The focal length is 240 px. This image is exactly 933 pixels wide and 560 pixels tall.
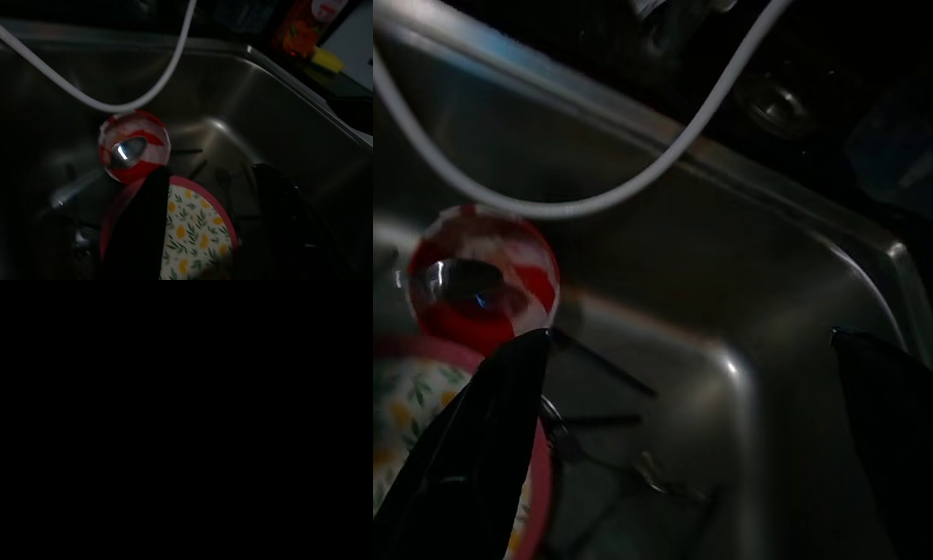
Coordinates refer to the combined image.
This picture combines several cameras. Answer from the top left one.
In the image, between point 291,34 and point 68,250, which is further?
point 291,34

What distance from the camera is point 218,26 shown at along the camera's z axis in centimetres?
48.0

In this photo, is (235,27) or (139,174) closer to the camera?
(139,174)

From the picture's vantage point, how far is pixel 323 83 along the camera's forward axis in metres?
0.491

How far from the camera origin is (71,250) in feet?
0.972

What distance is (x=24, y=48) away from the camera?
0.231m

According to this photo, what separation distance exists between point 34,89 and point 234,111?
1.322 ft

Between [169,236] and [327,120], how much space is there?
352 mm

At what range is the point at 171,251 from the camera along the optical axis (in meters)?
0.314

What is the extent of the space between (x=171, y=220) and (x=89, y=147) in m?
0.177

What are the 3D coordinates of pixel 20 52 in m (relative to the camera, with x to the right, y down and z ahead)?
(-0.163, -0.085, 0.228)

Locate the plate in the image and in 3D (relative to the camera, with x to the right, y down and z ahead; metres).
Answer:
(195,227), at (0.010, 0.127, 0.344)

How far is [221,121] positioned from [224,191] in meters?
0.184

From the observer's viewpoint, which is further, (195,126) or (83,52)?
(195,126)

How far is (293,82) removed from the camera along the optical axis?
0.480 m

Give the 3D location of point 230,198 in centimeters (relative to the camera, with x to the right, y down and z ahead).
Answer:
(7.9, 11.2, 45.3)

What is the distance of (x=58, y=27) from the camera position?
0.275 m

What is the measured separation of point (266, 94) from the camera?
0.505m
